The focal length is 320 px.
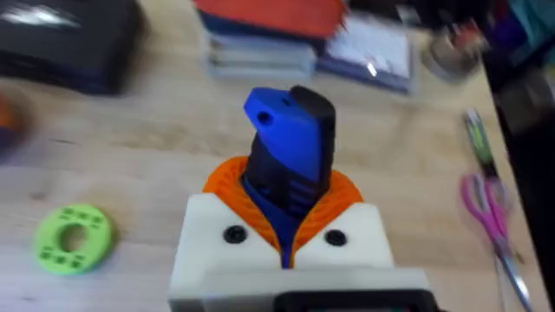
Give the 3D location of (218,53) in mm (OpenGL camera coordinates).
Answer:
(-101, 158, -512)

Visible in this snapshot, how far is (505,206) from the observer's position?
21.13 inches

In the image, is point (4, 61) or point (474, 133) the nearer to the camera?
point (4, 61)

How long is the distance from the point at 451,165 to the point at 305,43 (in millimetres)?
332

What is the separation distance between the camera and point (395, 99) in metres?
0.598

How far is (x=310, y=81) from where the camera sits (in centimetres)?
58.2

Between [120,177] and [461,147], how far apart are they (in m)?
0.578

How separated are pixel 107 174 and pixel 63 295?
0.536 ft

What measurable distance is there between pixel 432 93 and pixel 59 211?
0.649 m

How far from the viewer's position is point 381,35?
607 mm

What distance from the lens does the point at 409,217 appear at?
50.9 centimetres

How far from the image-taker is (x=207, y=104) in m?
0.534

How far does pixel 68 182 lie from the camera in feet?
1.482

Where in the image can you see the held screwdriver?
(290, 151)

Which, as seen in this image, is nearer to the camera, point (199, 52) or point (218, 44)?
point (218, 44)

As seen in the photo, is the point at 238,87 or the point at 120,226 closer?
the point at 120,226

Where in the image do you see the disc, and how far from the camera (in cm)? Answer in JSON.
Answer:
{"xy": [74, 238], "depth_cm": 42.0}

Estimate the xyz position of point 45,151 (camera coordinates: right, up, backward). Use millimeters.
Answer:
(-345, 0, -464)

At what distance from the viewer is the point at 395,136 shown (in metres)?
0.566
